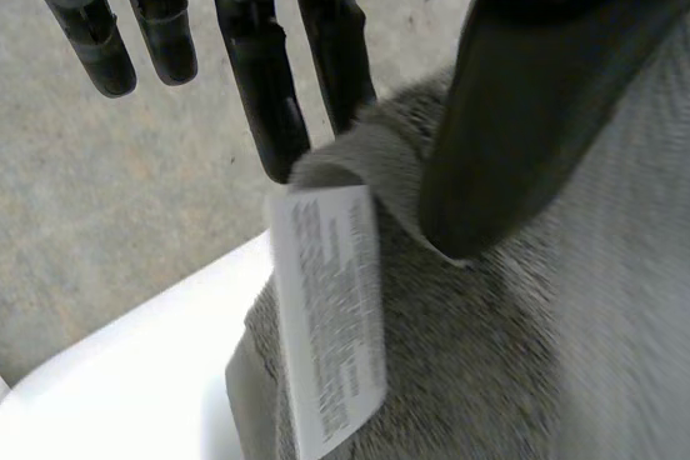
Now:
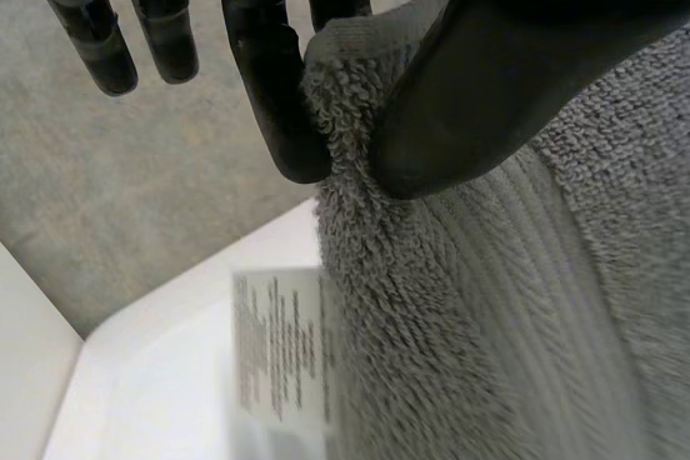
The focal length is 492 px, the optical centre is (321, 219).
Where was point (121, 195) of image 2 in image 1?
[61, 230]
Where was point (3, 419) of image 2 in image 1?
out of view
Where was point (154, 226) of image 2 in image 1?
[95, 264]
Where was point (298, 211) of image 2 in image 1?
[251, 245]
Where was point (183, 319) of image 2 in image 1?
[113, 354]
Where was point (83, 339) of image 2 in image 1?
[10, 387]
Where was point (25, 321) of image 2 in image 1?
out of view
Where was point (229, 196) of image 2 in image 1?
[175, 232]
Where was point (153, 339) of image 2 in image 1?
[78, 377]
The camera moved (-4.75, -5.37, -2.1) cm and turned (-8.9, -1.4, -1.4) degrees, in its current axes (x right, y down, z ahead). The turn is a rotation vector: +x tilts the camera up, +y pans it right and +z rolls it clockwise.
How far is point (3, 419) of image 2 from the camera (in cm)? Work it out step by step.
In image 1: out of view, so can't triangulate
Estimated depth ≈ 40.2 cm
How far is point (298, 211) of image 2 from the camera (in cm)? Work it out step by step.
In image 1: (251, 245)
Lens distortion: small
Without the rotation = (251, 245) rotated by (8.9, 1.4, 1.4) degrees = (263, 167)
Disparity in y = 167 - 211 = -44 px
Pixels from centre = 167 - 219 = -52 px
Depth = (focal length * move down - pixels from centre * move ahead) / disparity = (492 * (-5.37) - (-52) * (-2.1)) / (-44) = (-2642.04 - 109.2) / (-44) = -2751.24 / (-44) = 62.5 cm
